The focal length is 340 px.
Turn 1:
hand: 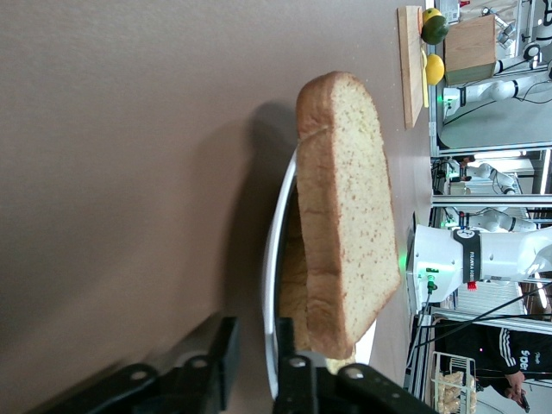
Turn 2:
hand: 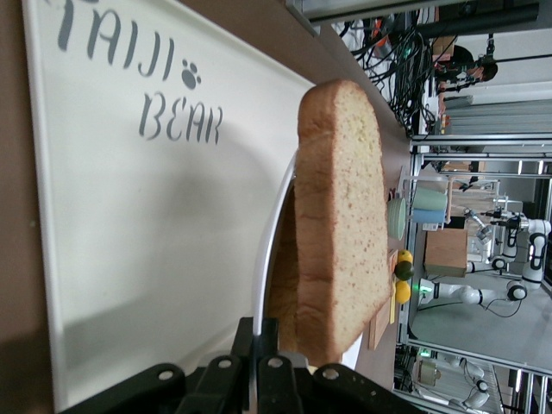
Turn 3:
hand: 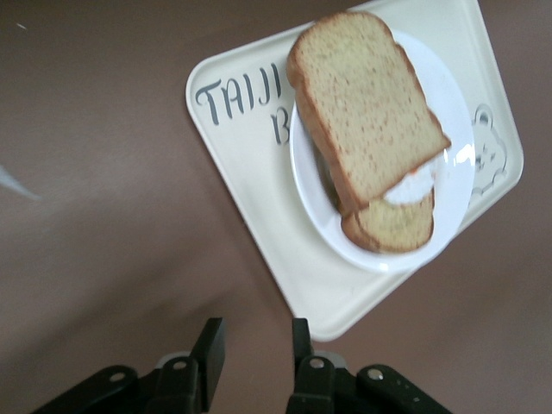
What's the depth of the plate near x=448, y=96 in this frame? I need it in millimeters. 343mm
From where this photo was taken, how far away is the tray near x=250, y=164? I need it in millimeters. 289mm
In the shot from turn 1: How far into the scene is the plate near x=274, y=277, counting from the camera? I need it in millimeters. 141mm
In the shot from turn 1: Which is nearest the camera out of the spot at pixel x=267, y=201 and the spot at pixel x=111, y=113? the spot at pixel x=111, y=113
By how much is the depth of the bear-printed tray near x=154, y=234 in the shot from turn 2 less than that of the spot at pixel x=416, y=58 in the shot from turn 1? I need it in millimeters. 557mm
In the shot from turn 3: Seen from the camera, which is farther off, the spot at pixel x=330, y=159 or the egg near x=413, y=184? the egg near x=413, y=184
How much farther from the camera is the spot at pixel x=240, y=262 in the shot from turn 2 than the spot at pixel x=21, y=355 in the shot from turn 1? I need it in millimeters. 227mm
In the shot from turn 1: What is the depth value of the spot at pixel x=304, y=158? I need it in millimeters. 161mm
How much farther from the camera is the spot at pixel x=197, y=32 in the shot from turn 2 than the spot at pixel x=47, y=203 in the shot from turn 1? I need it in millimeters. 149mm
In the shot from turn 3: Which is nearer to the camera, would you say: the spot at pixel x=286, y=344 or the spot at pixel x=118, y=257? the spot at pixel x=118, y=257
